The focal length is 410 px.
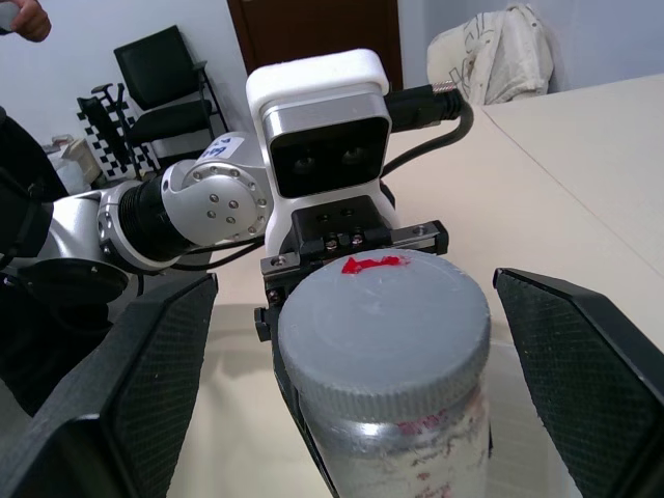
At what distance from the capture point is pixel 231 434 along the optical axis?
0.932 ft

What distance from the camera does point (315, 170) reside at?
0.499 ft

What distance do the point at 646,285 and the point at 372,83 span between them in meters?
0.32

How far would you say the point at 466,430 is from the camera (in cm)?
8.5

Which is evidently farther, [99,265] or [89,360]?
[99,265]

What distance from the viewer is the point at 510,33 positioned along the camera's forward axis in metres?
1.10

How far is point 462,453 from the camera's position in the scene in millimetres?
87

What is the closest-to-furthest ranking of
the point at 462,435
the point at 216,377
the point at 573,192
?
the point at 462,435, the point at 216,377, the point at 573,192

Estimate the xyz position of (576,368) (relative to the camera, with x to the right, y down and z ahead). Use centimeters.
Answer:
(4.4, 2.1, 7.1)

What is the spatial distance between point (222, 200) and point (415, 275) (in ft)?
0.57

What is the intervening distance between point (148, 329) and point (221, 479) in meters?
0.24

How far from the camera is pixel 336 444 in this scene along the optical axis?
0.09 meters

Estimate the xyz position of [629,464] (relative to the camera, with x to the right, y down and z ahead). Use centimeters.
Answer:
(4.5, 3.2, 6.0)

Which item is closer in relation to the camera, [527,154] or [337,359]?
[337,359]

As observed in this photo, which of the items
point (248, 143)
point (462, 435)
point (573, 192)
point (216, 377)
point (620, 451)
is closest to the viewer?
point (620, 451)

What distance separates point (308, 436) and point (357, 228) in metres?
0.09

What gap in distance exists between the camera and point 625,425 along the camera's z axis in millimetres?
60

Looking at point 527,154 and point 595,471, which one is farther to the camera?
point 527,154

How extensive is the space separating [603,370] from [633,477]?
1.5 cm

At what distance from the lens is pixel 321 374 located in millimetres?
79

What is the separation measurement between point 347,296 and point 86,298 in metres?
0.27

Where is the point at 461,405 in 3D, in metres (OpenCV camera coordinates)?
(0.027, 0.032, 0.082)

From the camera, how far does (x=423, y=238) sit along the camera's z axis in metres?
0.16
